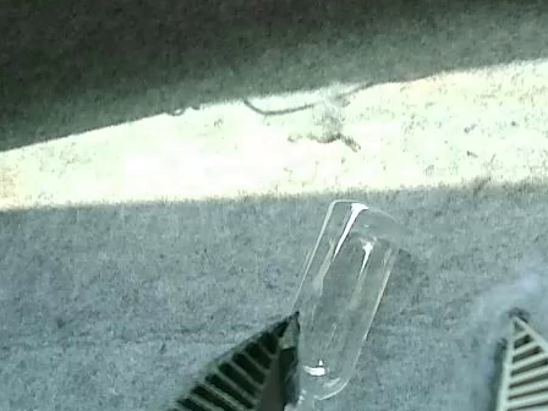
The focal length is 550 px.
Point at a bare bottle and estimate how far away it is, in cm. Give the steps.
Pixel: (346, 284)
Edges: (295, 303), (369, 330)
Size in pixels = √((369 − 295)² + (330 − 303)²) = 79 px
Actual size ≈ 4.3 cm
Distance = focal length × actual size / size in pixels = 550 × 4.3 / 79 = 29.9 cm
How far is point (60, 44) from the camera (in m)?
0.415
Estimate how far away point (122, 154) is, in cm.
36.5
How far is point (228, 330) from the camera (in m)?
0.305
